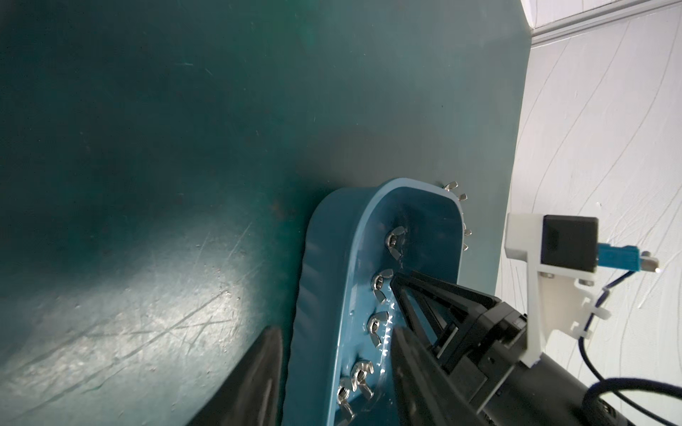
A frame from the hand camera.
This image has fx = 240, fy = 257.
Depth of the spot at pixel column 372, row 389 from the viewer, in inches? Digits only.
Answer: 10.3
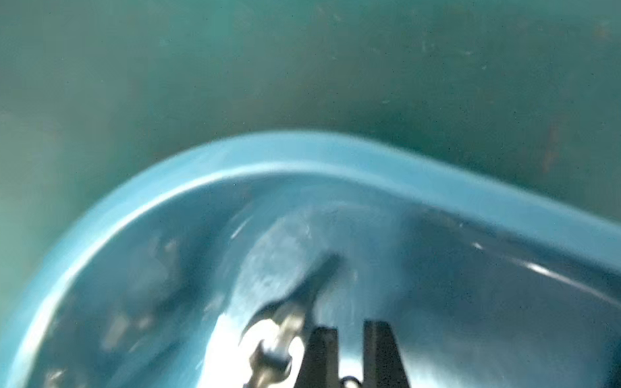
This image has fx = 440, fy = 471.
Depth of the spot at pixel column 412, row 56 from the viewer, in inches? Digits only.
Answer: 5.2
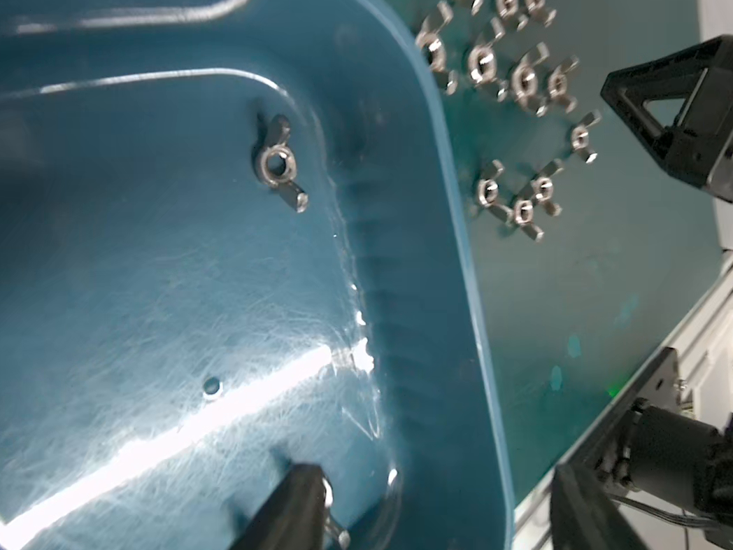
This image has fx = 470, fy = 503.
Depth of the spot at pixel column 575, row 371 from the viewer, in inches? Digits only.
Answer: 12.7
